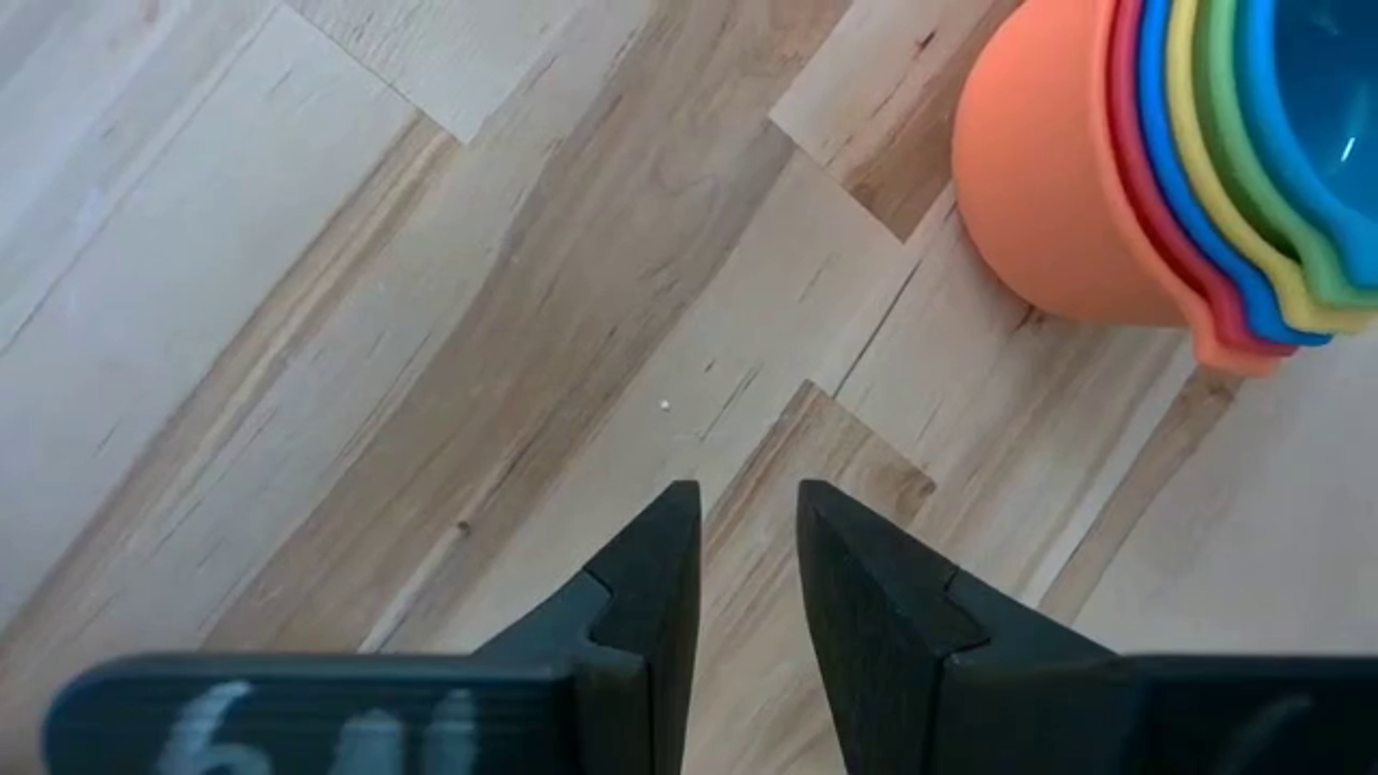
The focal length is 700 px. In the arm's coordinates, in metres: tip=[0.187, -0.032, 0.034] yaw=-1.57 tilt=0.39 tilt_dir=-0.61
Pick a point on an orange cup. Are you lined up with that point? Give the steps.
Orange cup: at (1060, 237)
Going straight down, the gripper lands at: (690, 473)
Error right in the image ~ 0.066 m
Error up in the image ~ 0.049 m
Image right, in the arm's axes = (cos(yaw), sin(yaw)) = (cos(-1.57), sin(-1.57)) = (0.001, -1.000)
Image up, in the arm's axes = (-sin(yaw), cos(yaw)) = (1.000, 0.001)
Move = error right * image right + error up * image up = 0.066 * (0.001, -1.000) + 0.049 * (1.000, 0.001) = (0.049, -0.066) m
New position = tip + move = (0.187, -0.032) + (0.049, -0.066) = (0.236, -0.098) m
Length of the move = sqrt(0.049**2 + (-0.066)**2) = 0.082 m
Lined up (within 0.02 m)? 0.082 >= 0.02, so no
